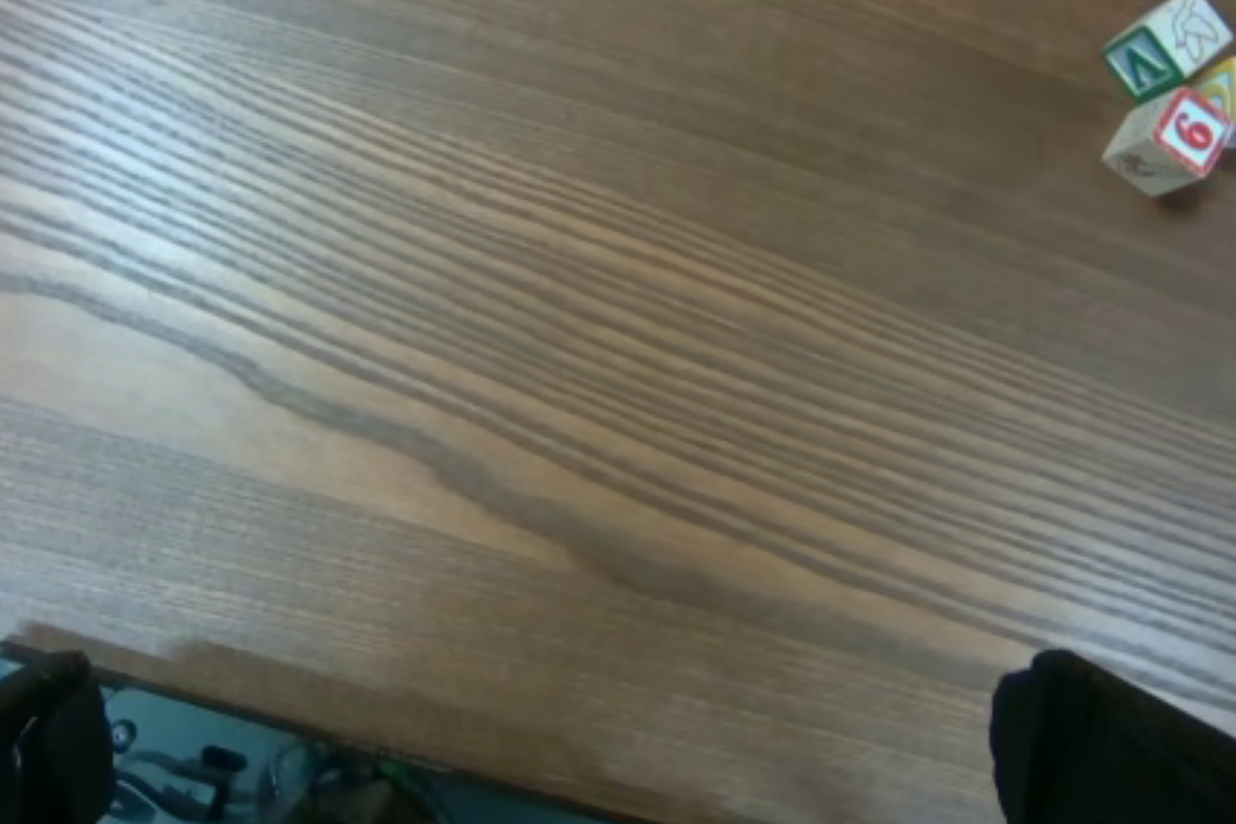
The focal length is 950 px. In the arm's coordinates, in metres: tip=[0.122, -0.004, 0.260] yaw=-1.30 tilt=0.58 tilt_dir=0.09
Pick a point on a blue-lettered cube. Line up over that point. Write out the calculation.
Blue-lettered cube: at (1176, 39)
Going straight down, the gripper lands at: (487, 537)
Error right in the image ≈ 0.283 m
Error up in the image ≈ 0.207 m
Image right, in the arm's axes = (cos(yaw), sin(yaw)) = (cos(-1.30), sin(-1.30)) = (0.267, -0.964)
Image up, in the arm's axes = (-sin(yaw), cos(yaw)) = (0.964, 0.267)
Move = error right * image right + error up * image up = 0.283 * (0.267, -0.964) + 0.207 * (0.964, 0.267) = (0.275, -0.218) m
Goal = tip + move = (0.122, -0.004) + (0.275, -0.218) = (0.397, -0.222) m
Length of the move = sqrt(0.275^2 + (-0.218)^2) = 0.351 m
Lined up before the move (within 0.02 m)? 0.351 >= 0.02, so no
